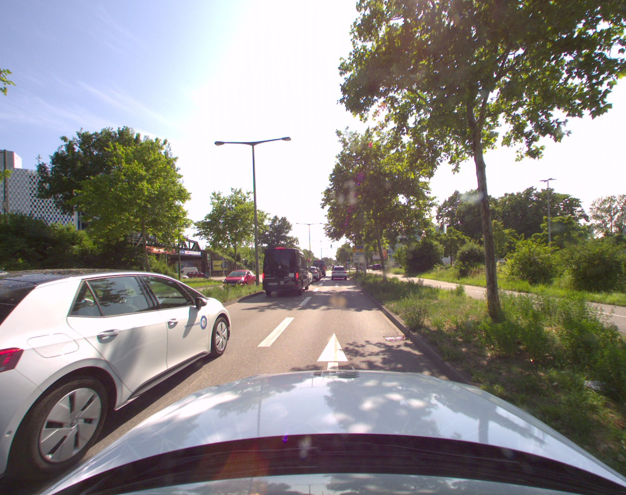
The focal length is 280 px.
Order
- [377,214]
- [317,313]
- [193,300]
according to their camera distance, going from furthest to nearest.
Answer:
[377,214]
[317,313]
[193,300]

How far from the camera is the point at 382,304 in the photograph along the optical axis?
988 cm

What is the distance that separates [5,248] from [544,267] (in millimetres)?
40390

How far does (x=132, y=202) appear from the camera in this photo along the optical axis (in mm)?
21463

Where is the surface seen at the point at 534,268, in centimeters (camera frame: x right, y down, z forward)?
(1257, 114, 1484)

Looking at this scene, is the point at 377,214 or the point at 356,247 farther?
the point at 356,247

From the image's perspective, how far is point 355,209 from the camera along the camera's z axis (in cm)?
3684

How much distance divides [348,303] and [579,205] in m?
95.2

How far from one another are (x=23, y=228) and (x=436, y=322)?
1483 inches

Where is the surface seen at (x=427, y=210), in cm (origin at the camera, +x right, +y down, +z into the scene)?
(915, -289, 2178)

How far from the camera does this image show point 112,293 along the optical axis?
3.20 meters

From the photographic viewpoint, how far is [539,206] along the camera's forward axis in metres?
72.6

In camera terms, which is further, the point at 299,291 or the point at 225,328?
the point at 299,291

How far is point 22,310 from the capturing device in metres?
2.15

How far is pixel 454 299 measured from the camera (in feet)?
31.4

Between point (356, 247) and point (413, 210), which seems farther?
point (356, 247)

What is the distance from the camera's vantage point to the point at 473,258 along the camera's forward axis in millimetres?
23429

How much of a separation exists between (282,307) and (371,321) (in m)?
4.30

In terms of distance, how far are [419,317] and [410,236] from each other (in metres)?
17.4

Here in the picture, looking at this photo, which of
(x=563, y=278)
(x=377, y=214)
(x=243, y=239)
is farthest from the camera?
(x=243, y=239)

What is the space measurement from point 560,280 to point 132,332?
56.5 ft

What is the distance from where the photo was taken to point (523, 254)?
15.5m

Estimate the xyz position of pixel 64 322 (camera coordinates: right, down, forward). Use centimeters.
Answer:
(-199, 60, 236)
